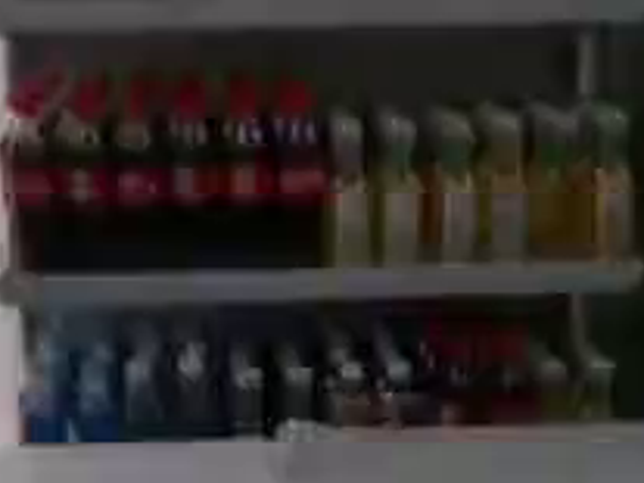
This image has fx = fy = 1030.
Question: Find the depth of the spot at (182, 325). Use m. Tell me briefly.
Answer: Roughly 1.57 meters.

Question: checking depth order, the spot at (281, 32) or the spot at (26, 185) nearer the camera? Tell me briefly.
Answer: Going with the spot at (26, 185).

Question: What depth would a depth sensor at the camera report for the spot at (300, 244) (m)? Answer in a sentence.
Answer: I'd say 1.43 meters.

Question: Camera-to-spot at (154, 366) range (m)? Answer in a sentence.
Answer: I'd say 1.42 meters.

Question: Please report the distance between the lens and the spot at (315, 409). Use m. Answer in a sentence.
Answer: The depth is 1.45 meters.

Question: What is the depth value of the spot at (406, 238) (m)? Tell me briefly.
Answer: Around 1.42 meters.

